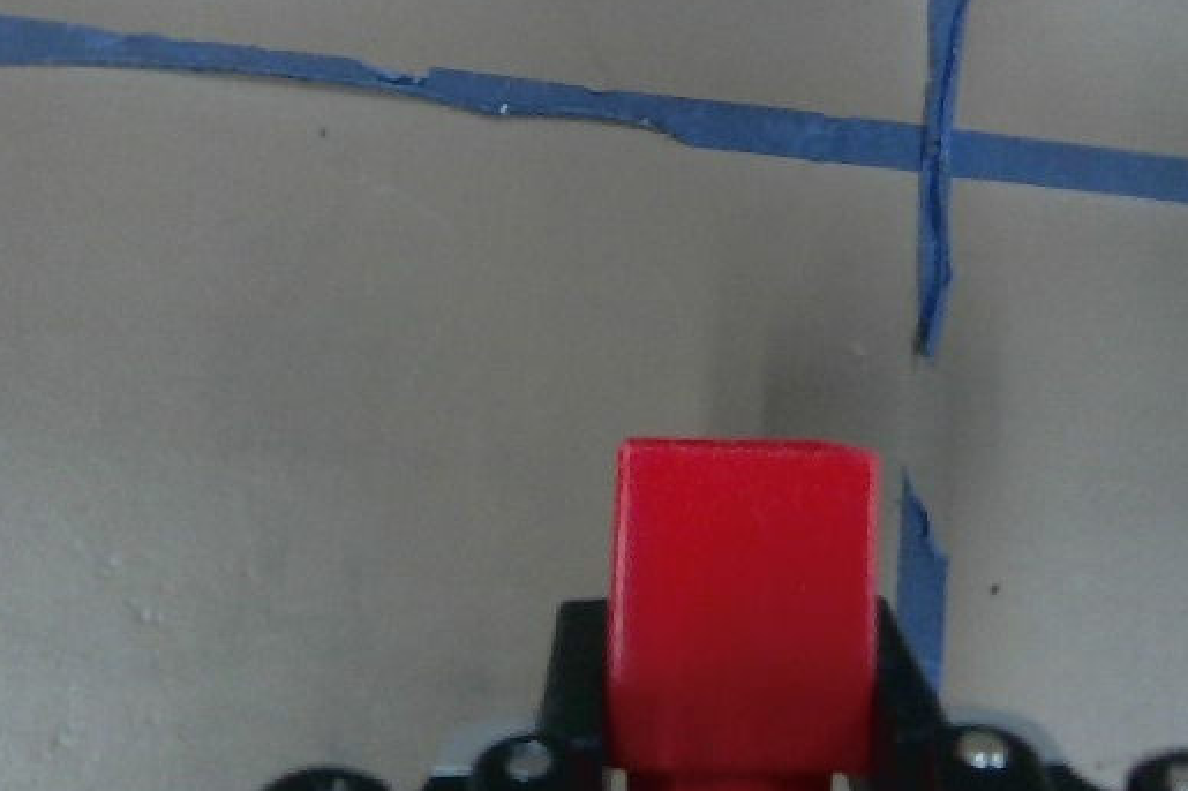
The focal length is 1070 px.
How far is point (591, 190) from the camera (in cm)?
21.3
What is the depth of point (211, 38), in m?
0.21
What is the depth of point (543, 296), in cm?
20.9
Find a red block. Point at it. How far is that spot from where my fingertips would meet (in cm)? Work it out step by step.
Where the fingertips would meet: pixel (722, 667), depth ≈ 16.0 cm
Red block: pixel (743, 540), depth ≈ 12.7 cm
Ahead = object depth − fingertip depth = 12.7 − 16.0 = -3.3 cm
Right of the fingertips ≈ 0.0 cm
Down from the fingertips ≈ -2.7 cm
Total distance = √(ahead² + right² + down²) = √((-3.3)² + 0.0² + (-2.7)²) = 4.3 cm
